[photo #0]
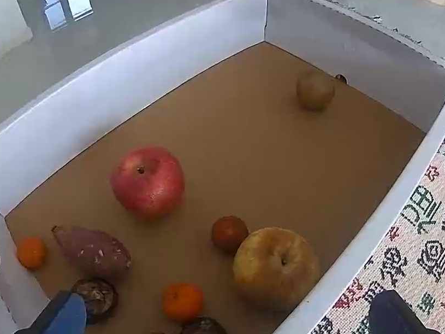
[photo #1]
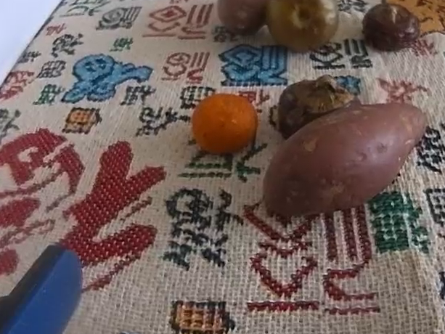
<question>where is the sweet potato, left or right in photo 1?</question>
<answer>right</answer>
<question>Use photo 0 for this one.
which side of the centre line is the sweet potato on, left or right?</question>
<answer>left</answer>
